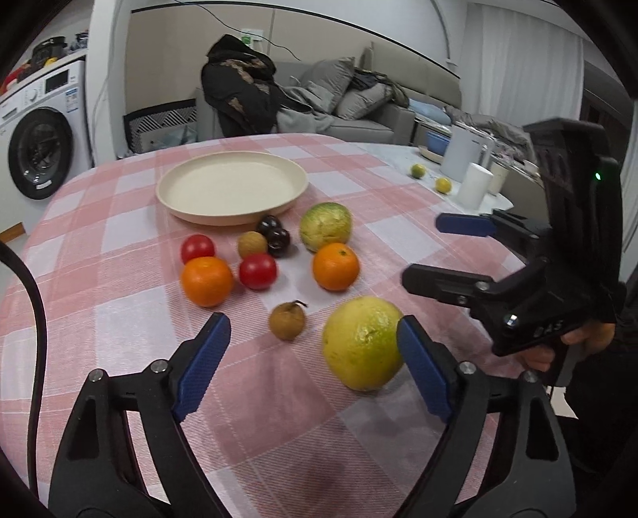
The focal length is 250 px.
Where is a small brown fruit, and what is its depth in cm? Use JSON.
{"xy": [287, 321], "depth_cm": 15.3}
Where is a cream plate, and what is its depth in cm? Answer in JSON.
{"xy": [233, 187], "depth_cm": 31.4}
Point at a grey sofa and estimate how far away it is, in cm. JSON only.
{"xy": [359, 116], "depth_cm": 140.2}
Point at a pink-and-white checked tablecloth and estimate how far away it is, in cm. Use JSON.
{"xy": [120, 247], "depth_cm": 20.1}
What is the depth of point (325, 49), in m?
1.450
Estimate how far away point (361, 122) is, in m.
1.377
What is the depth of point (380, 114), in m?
1.462
